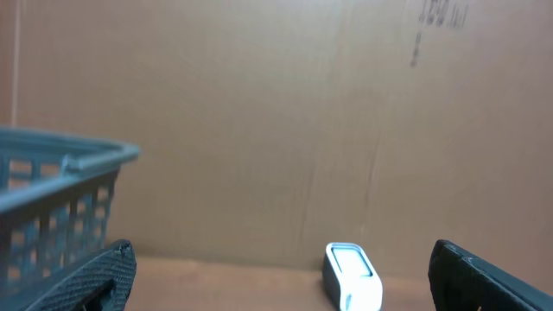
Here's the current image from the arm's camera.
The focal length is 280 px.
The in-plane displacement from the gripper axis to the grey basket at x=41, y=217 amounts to 6.5 inches left and 2.0 inches down.
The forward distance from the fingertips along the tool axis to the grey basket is 3.3 inches.
